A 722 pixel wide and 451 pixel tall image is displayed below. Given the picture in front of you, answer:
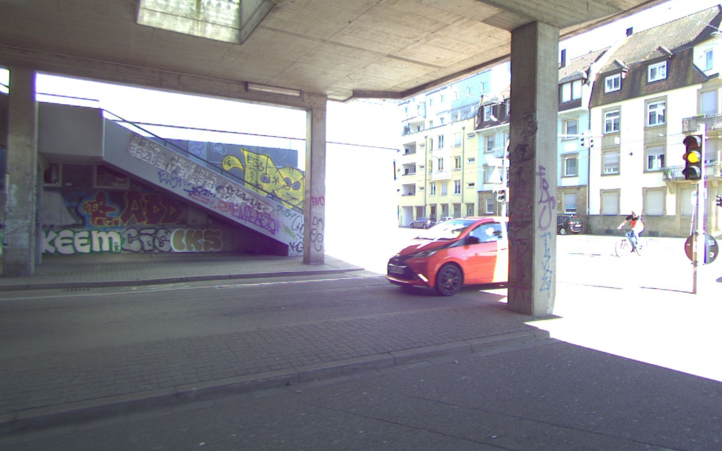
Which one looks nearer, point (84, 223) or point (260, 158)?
point (84, 223)

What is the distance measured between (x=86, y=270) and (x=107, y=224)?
3.56 m

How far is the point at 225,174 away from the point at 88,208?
418cm

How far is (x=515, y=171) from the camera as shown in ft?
21.4

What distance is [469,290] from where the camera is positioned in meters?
8.65

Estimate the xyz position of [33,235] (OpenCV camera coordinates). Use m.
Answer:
(-8.37, 0.23, 11.98)

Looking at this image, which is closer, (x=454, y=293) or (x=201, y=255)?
(x=454, y=293)

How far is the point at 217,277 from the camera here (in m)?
11.3

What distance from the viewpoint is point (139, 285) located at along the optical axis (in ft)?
32.2

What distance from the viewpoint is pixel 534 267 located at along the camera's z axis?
643 centimetres

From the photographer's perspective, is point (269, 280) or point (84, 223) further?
point (84, 223)

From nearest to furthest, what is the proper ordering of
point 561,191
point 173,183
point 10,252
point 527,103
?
1. point 527,103
2. point 10,252
3. point 173,183
4. point 561,191

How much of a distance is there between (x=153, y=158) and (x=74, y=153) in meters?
2.18

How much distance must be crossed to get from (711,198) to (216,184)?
34662 mm

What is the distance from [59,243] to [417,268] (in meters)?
10.9

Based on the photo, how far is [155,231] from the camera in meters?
14.9

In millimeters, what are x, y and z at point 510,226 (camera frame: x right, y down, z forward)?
(2183, 16, 6629)

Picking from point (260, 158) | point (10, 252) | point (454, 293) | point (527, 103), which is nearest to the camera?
point (527, 103)

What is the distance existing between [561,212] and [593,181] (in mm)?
4395

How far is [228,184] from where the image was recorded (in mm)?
14084

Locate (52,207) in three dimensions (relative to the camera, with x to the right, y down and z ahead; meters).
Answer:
(-8.99, -0.52, 13.60)

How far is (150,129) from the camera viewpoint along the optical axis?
14786 mm

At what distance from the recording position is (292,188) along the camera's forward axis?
1709 centimetres
